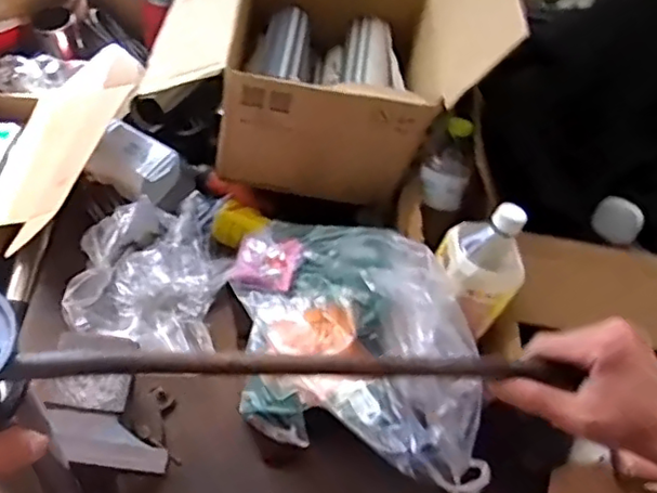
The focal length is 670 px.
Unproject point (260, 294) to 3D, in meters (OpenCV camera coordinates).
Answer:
(-0.093, 0.063, 0.880)

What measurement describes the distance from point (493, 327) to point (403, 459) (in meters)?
0.20

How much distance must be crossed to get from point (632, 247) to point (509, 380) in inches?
20.48

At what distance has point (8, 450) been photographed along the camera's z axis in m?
0.37

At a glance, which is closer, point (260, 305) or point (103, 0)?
point (260, 305)

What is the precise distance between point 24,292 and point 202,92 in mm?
421

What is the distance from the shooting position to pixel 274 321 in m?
0.86

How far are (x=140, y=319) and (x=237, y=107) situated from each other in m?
0.30

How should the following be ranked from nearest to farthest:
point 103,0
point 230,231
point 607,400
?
1. point 607,400
2. point 230,231
3. point 103,0

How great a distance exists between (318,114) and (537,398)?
47.1 cm

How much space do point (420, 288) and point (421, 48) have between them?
1.268ft

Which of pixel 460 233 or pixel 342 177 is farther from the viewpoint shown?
pixel 342 177

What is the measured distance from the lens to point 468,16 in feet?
2.84

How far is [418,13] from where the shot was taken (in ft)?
3.35

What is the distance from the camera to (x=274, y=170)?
956 mm

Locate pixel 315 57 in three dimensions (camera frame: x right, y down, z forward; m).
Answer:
(-0.026, -0.303, 1.083)

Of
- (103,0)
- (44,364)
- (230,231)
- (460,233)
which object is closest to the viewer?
(44,364)

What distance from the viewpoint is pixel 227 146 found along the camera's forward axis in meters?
0.92

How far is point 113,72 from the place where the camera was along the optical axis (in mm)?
983

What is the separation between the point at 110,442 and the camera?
605 millimetres

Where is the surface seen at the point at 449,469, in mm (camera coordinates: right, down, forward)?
(131, 251, 784)

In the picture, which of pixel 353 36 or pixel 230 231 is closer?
pixel 230 231

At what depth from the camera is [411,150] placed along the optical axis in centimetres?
88.8
